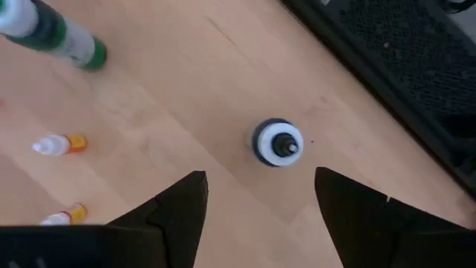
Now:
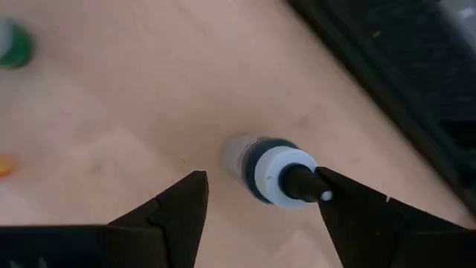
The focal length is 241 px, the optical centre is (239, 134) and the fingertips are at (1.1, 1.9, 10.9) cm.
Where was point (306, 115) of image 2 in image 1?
[314, 107]
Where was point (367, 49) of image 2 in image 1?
[366, 54]
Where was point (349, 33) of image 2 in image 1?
[348, 42]
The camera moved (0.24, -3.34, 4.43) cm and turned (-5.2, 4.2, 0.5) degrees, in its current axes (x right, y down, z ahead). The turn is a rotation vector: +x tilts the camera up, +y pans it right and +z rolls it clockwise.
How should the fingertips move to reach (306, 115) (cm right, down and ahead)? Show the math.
Match in image 1: (314, 107)
Lens distortion: small
Without the rotation = (314, 107) rotated by (5.2, -4.2, -0.5) degrees = (296, 85)
Shift in y = 85 - 115 = -30 px
Pixels from centre = 85 - 134 = -49 px
Depth = (focal length * move down - pixels from centre * move ahead) / shift = (241 * (-3.34) - (-49) * 4.43) / (-30) = (-804.94 - (-217.07)) / (-30) = -587.87 / (-30) = 19.6 cm
Right of the camera = (x - centre x) * depth / focal length = (306 - 239) * 19.6 / 241 = 5.4 cm
Down from the camera = (y - centre y) * depth / focal length = (115 - 134) * 19.6 / 241 = -1.5 cm
Offset = (right, down, depth) - fingertips = (5.4, -1.5, 19.6) - (1.1, 1.9, 10.9) = (4.3, -3.4, 8.7) cm
Would the fingertips close on that exact spot? no
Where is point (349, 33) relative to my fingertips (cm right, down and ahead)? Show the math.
Match in image 1: (348, 42)
Lens distortion: small
Without the rotation = (348, 42) rotated by (5.2, -4.2, -0.5) degrees = (330, 18)
Shift in x = 330 - 349 = -19 px
Pixels from centre = 330 - 239 = 91 px
Depth = (focal length * move right - pixels from centre * move ahead) / shift = (241 * 0.24 - 91 * 4.43) / (-19) = (57.84 - 403.13) / (-19) = -345.29 / (-19) = 18.2 cm
Right of the camera = (x - centre x) * depth / focal length = (349 - 239) * 18.2 / 241 = 8.3 cm
Down from the camera = (y - centre y) * depth / focal length = (33 - 134) * 18.2 / 241 = -7.6 cm
Offset = (right, down, depth) - fingertips = (8.3, -7.6, 18.2) - (1.1, 1.9, 10.9) = (7.2, -9.5, 7.3) cm
Would the fingertips close on that exact spot? no
